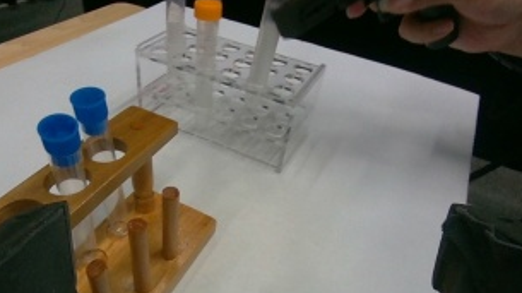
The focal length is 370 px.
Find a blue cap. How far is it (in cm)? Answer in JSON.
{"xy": [89, 95], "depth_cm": 17.4}
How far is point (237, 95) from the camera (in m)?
0.309
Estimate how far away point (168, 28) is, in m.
0.334
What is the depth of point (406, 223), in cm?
30.2
